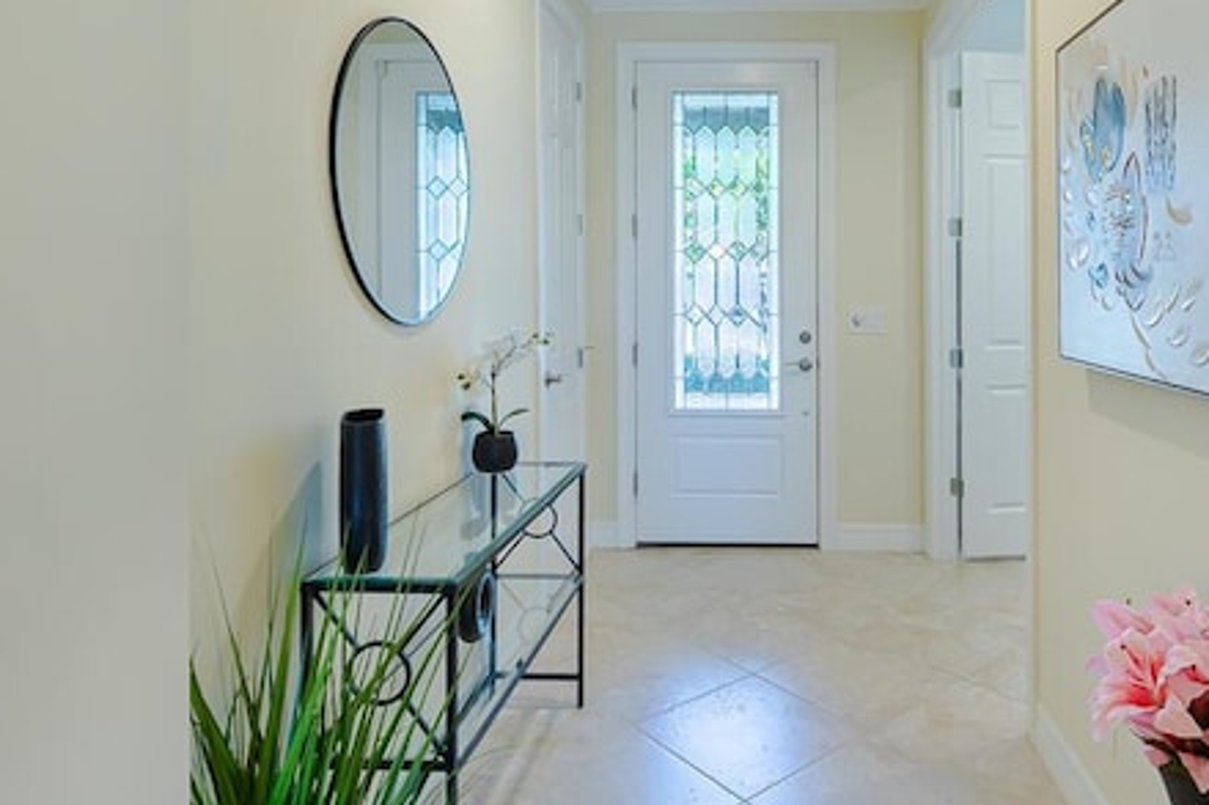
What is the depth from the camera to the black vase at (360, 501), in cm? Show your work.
Edge pixels: (364, 407), (364, 573)
Real span parallel to the image plane ≈ 30.1 cm
Span in the image = 573 − 407 = 166 px
Focal length ≈ 870 px
Distance = focal length × real span ÷ span in the image = 870 × 30.1 ÷ 166 = 157.8 cm
